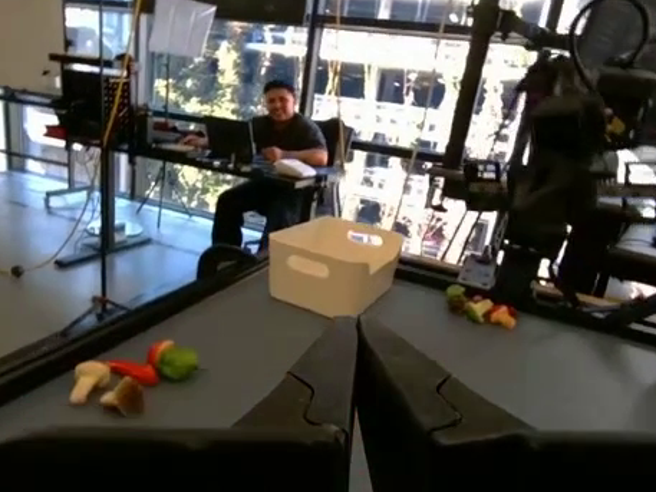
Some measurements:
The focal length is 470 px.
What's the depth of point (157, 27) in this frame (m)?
2.451 metres.

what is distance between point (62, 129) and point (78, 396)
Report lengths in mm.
2338 millimetres.

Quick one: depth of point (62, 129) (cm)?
227.5 centimetres.

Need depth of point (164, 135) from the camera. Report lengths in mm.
2424 millimetres.

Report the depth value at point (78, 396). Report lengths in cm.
35.1 centimetres.

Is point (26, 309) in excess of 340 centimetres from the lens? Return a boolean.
False

